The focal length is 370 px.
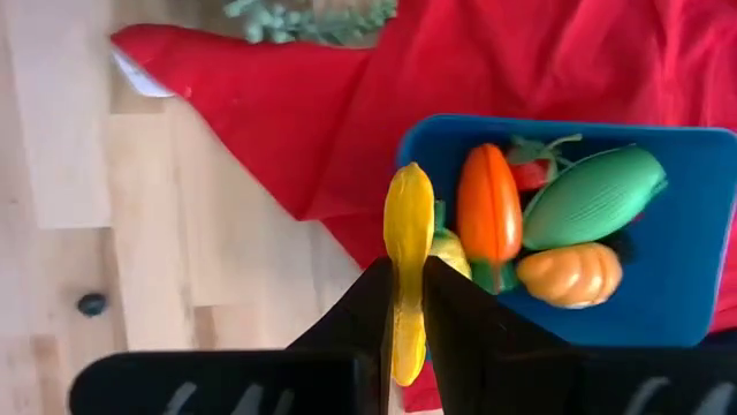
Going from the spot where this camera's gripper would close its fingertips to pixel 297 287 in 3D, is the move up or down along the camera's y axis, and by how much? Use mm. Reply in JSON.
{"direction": "down", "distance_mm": 34}

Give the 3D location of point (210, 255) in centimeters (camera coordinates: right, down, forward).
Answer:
(-10.7, 3.0, 24.0)

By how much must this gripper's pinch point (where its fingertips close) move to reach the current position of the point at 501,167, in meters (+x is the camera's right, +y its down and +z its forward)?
(0.063, -0.042, 0.109)

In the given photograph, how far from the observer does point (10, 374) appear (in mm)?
236

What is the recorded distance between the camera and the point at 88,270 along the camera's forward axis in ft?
0.764

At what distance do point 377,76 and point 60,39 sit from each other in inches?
7.31

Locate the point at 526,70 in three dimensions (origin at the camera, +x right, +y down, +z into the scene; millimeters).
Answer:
(98, -89, 241)

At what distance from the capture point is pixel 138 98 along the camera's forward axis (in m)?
0.224

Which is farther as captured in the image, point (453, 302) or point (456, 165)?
point (456, 165)

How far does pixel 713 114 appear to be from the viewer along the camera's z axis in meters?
0.257

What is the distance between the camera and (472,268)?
0.228 m

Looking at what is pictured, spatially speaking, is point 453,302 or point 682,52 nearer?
point 453,302

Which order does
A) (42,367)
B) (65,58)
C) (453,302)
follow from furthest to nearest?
(42,367) > (65,58) > (453,302)

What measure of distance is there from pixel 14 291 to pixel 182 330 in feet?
0.337

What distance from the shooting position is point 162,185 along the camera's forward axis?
0.759 feet

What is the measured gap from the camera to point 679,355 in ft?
0.114

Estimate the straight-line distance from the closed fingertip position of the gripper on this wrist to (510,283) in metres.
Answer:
0.143

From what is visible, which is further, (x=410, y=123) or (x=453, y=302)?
(x=410, y=123)

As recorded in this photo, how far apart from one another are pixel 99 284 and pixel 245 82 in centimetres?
15.9

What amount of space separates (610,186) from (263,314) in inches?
9.06

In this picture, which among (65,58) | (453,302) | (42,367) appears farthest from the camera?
(42,367)

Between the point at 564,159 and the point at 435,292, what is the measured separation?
0.599ft

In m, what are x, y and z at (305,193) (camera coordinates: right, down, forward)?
(-0.045, -0.010, 0.238)

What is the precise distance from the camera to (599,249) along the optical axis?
224 millimetres

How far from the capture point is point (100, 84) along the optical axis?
8.66 inches

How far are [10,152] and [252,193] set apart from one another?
0.142 m

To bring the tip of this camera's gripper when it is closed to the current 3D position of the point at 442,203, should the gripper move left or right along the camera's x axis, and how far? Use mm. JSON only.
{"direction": "right", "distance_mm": 30}
